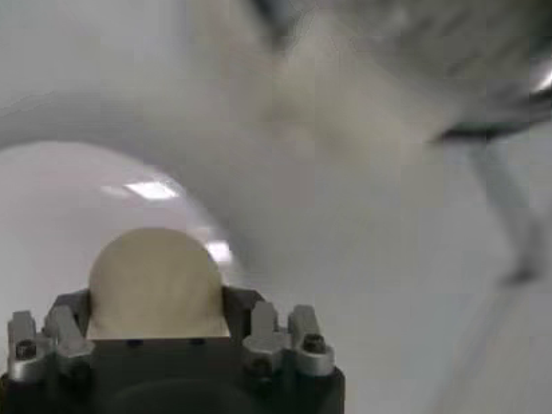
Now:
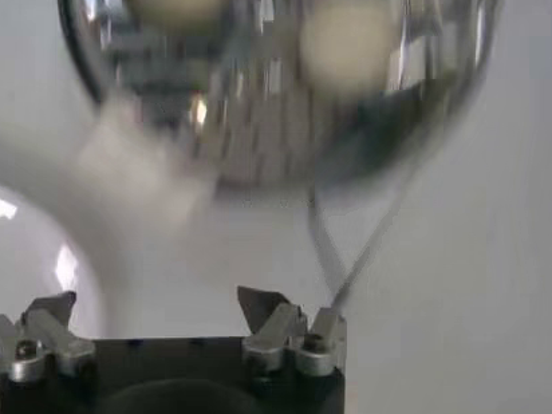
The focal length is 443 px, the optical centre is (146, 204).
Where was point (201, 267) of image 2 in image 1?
[352, 241]
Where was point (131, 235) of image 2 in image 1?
[269, 207]
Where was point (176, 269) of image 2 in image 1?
[322, 246]
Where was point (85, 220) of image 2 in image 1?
[214, 193]
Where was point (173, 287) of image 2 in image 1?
[320, 266]
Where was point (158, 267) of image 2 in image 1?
[302, 243]
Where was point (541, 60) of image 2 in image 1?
out of view
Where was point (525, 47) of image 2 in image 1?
out of view
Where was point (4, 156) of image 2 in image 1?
[119, 123]
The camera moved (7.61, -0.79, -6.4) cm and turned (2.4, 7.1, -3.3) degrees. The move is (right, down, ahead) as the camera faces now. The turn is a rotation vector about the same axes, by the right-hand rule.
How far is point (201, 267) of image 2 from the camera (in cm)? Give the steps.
Match in image 1: (352, 241)
Lens distortion: small
Corrected for the turn = (352, 241) rotated by (-2.4, -7.1, 3.3) degrees = (287, 267)
Parallax in x = 287 - 201 = 86 px
Pixels from centre = 287 - 146 = 141 px
Depth = (focal length · move right - pixels from centre · move ahead) / parallax = (443 · 7.61 - 141 · (-6.4)) / 86 = (3371.23 - (-902.4)) / 86 = 4273.63 / 86 = 49.7 cm
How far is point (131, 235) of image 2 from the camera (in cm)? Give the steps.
Match in image 1: (269, 207)
Lens distortion: small
Corrected for the turn = (269, 207) rotated by (-2.4, -7.1, 3.3) degrees = (211, 231)
Parallax in x = 211 - 131 = 80 px
Pixels from centre = 211 - 146 = 65 px
Depth = (focal length · move right - pixels from centre · move ahead) / parallax = (443 · 7.61 - 65 · (-6.4)) / 80 = (3371.23 - (-416)) / 80 = 3787.23 / 80 = 47.3 cm
